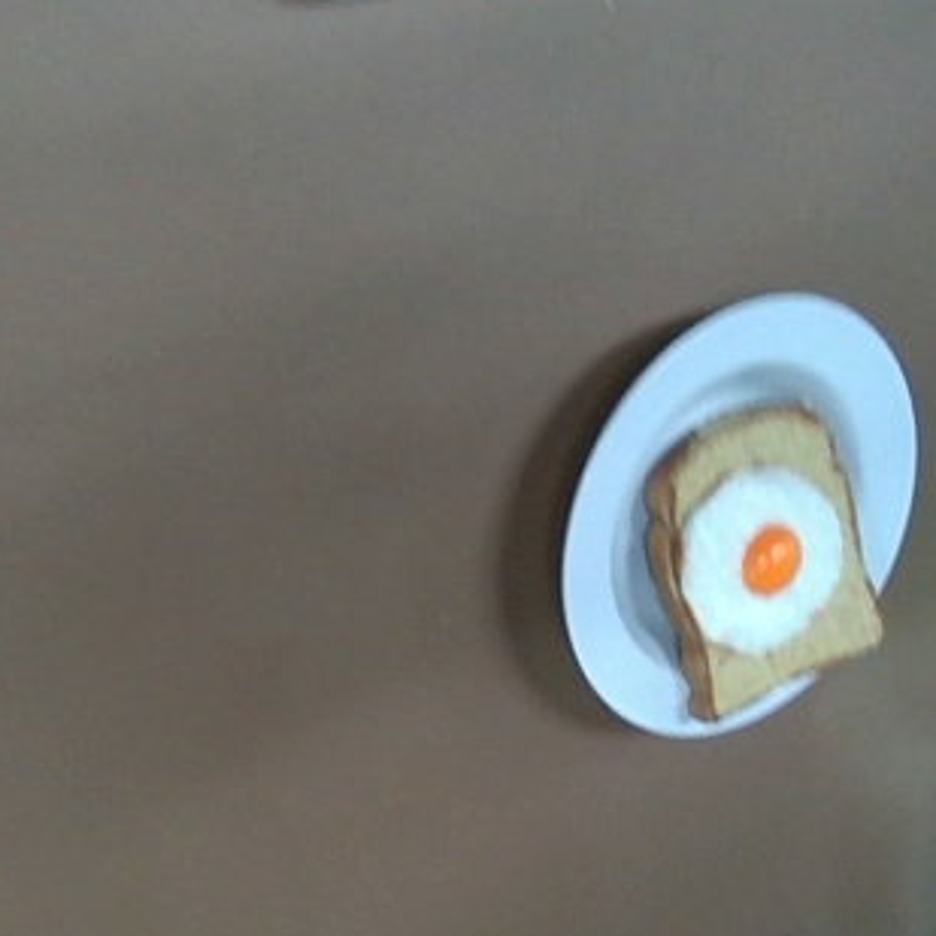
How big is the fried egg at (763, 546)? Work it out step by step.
Real size ≈ 9.0 cm
Opposite edges: (763, 468), (763, 652)
Size in pixels = 652 - 468 = 184 px
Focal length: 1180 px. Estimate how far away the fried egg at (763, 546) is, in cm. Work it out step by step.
Depth = focal length × real size / size in pixels = 1180 × 9.0 / 184 = 57.7 cm
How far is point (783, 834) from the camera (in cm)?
71.8
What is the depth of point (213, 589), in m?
0.487
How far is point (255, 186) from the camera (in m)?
0.437
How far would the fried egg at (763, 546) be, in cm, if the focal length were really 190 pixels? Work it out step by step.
Depth = focal length × real size / size in pixels = 190 × 9.0 / 184 = 9.3 cm
